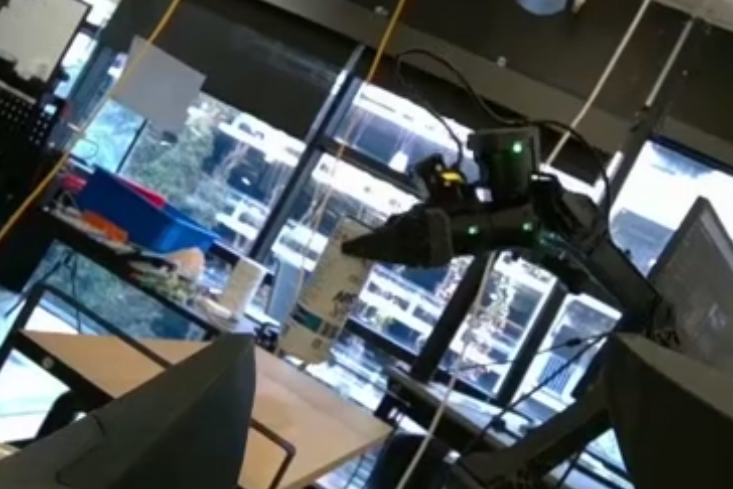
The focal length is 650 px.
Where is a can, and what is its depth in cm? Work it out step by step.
Location: (341, 276)
Edges: (298, 358), (363, 226)
Span in pixels = sqrt((363 - 298)^2 + (358 - 226)^2) = 147 px
Actual span: about 15.3 cm
Depth = focal length * actual span / span in pixels = 650 * 15.3 / 147 = 67.7 cm
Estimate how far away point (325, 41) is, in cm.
365.9
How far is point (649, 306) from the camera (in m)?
0.783
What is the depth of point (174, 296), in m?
2.129
